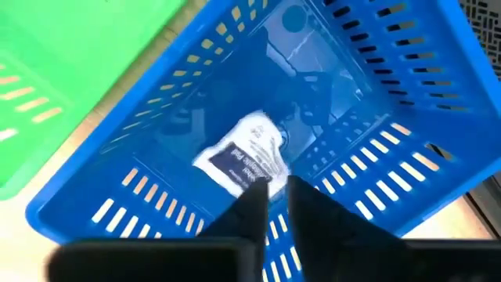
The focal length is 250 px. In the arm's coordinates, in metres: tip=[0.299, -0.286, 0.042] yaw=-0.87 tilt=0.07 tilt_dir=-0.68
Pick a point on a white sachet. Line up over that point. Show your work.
White sachet: at (246, 157)
Spot straight below the gripper: (266, 157)
Gap right in the image: about -0.010 m
Gap up in the image: about -0.001 m
Image right, in the arm's axes = (cos(yaw), sin(yaw)) = (cos(-0.87), sin(-0.87)) = (0.645, -0.764)
Image up, in the arm's axes = (-sin(yaw), cos(yaw)) = (0.764, 0.645)
Move = gap right * image right + gap up * image up = -0.010 * (0.645, -0.764) + (-0.001) * (0.764, 0.645) = (-0.007, 0.007) m
New position = tip + move = (0.299, -0.286) + (-0.007, 0.007) = (0.292, -0.279) m
Length of the move = sqrt((-0.007)^2 + 0.007^2) = 0.010 m
Lined up before the move (within 0.02 m)? 0.010 < 0.02, so yes
